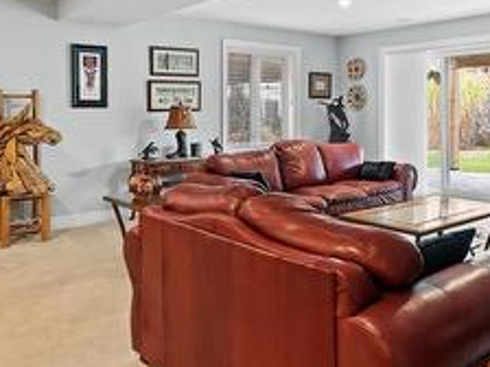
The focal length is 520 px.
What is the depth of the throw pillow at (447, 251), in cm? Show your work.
Endpoints: (418, 249), (476, 235)
Actual size ~ 21.4 cm
Size in the image = sqrt((476 - 418)**2 + (249 - 235)**2) = 60 px
Depth = focal length * actual size / size in the image = 520 * 21.4 / 60 = 185.5 cm
